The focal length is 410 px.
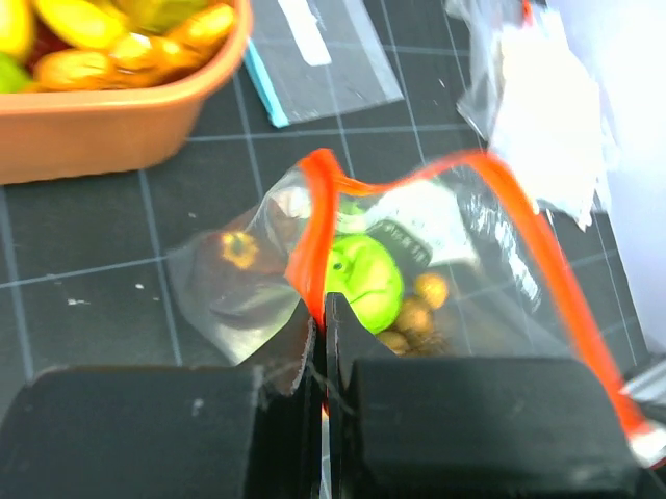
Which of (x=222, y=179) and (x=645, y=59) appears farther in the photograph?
(x=645, y=59)

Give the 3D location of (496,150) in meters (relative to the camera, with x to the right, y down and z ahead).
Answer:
(0.203, -0.127, 0.507)

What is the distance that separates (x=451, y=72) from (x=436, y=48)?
0.122 ft

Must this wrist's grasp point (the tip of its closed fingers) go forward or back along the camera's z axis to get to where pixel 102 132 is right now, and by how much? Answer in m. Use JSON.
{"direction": "forward", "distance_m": 0.089}

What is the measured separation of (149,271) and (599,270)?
2.044 ft

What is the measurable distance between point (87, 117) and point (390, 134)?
13.65 inches

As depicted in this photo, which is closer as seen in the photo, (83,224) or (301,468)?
(301,468)

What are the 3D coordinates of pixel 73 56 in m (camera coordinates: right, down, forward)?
(-0.131, -0.098, 0.203)

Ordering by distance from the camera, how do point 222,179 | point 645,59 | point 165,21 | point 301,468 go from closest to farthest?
point 301,468
point 165,21
point 222,179
point 645,59

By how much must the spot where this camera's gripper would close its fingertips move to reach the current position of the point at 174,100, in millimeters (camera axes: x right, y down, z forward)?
(-82, -99, 68)

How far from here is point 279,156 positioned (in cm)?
42.2

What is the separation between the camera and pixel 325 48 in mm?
467

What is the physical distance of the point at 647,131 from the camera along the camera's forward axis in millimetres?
629

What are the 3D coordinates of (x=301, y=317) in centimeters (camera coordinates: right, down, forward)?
(-0.9, 1.8, 11.4)

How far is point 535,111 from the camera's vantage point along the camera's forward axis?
57.2 centimetres

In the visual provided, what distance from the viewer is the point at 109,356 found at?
1.076 feet

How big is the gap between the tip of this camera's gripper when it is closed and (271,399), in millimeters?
110

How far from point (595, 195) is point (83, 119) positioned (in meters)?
0.68

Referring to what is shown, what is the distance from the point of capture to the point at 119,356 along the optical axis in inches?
13.03

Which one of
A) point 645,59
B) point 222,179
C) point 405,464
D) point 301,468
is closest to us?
point 405,464

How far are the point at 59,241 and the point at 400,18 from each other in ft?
1.55

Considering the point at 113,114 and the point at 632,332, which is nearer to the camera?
the point at 113,114

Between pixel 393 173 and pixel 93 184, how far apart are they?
0.31m

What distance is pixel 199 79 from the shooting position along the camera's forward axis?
0.22 m

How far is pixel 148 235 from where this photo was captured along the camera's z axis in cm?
35.6

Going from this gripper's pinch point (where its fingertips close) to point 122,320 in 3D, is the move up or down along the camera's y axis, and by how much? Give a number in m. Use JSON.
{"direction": "down", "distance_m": 0.039}

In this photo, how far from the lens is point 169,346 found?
348 mm
